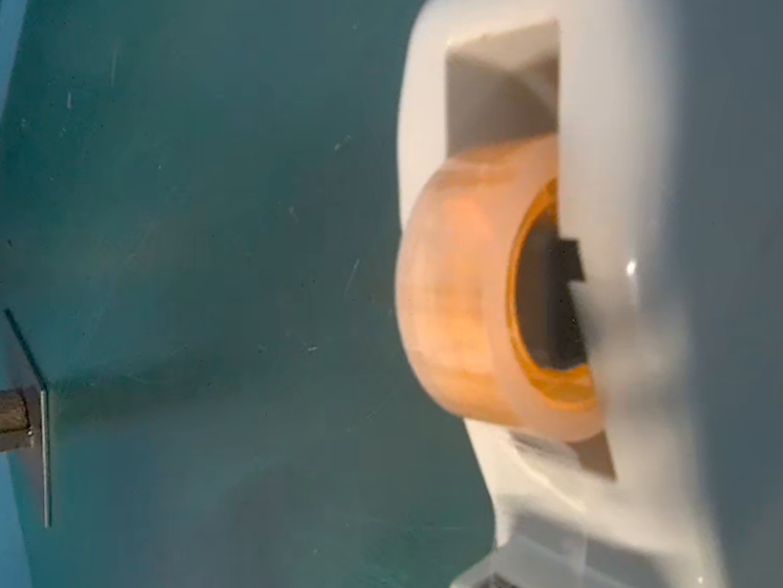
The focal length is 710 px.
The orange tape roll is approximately 26 mm in width.
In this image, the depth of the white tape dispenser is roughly 87 mm.
